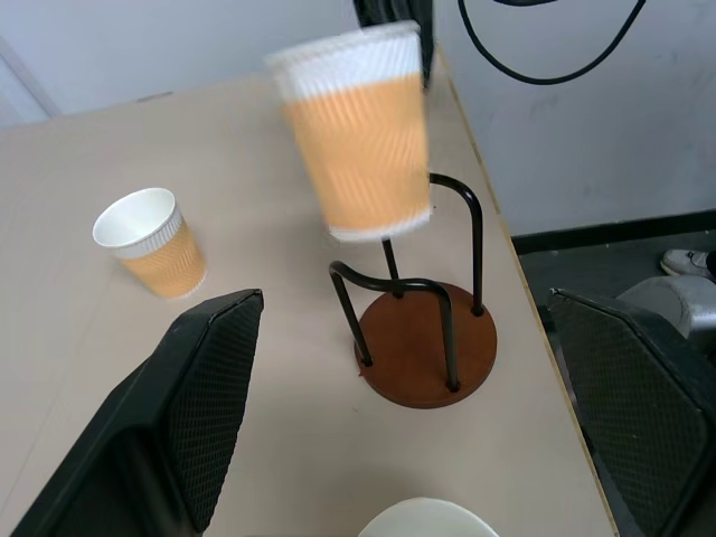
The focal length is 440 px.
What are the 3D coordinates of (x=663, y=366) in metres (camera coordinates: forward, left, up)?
(0.065, -0.046, -0.014)

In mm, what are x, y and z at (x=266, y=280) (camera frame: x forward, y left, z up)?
(399, 82, -9)

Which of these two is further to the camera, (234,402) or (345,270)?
(345,270)

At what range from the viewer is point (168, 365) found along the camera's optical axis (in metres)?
0.067

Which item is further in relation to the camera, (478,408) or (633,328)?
(478,408)

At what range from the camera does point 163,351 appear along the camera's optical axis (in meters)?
0.070

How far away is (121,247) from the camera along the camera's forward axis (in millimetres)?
341

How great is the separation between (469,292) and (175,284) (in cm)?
25.5

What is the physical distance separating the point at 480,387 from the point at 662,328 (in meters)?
0.240

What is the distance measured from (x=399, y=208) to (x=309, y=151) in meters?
0.051

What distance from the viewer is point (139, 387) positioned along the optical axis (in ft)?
0.207

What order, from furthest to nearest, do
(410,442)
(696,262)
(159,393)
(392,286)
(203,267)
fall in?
(696,262)
(203,267)
(410,442)
(392,286)
(159,393)

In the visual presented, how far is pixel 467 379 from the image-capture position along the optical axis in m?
0.296

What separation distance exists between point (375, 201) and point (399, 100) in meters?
0.047

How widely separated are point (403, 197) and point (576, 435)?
0.188m

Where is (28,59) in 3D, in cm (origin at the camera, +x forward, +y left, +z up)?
(78.2, 59.3, 38.0)

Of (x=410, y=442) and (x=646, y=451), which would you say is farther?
(x=410, y=442)

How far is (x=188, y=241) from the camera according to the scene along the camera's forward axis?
38.5 centimetres

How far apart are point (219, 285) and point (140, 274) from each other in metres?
0.067

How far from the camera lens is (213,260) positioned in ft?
1.407

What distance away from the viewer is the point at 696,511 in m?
0.062

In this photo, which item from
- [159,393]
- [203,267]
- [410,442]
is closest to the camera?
[159,393]

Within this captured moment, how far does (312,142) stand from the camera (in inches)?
7.95
